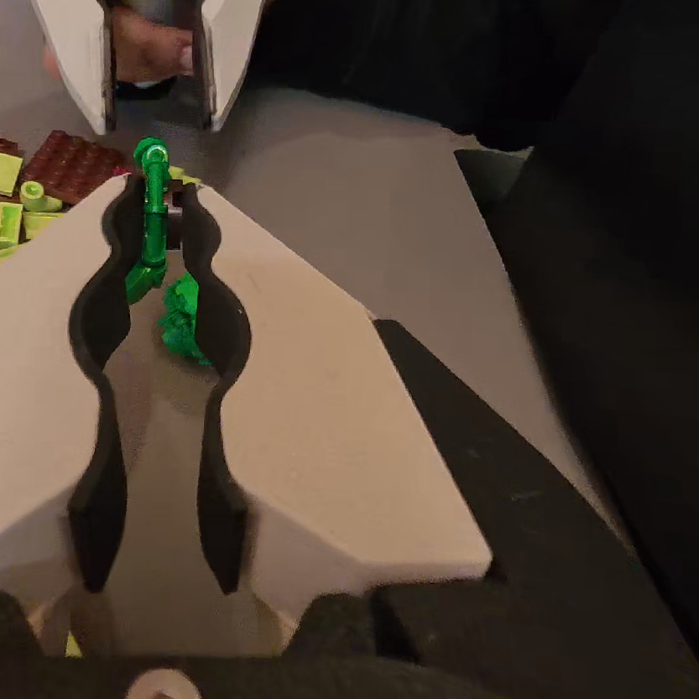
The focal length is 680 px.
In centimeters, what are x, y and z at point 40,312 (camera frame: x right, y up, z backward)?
(-4.3, 0.5, -8.7)

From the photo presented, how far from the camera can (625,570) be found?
0.252ft

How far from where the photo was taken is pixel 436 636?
6.7cm

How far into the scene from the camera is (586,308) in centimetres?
30.0

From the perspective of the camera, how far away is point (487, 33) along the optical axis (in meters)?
0.388

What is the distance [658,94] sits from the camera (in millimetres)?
294

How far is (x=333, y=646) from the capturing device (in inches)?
2.48

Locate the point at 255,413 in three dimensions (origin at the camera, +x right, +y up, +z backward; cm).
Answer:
(-1.2, -0.7, -8.2)

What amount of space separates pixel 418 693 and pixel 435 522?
1.9 cm

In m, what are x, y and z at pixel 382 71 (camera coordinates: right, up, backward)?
(0.016, 0.158, -0.378)

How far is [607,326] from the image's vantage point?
29.0 centimetres

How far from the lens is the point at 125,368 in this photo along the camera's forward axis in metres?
0.208

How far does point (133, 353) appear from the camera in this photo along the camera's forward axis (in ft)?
0.697
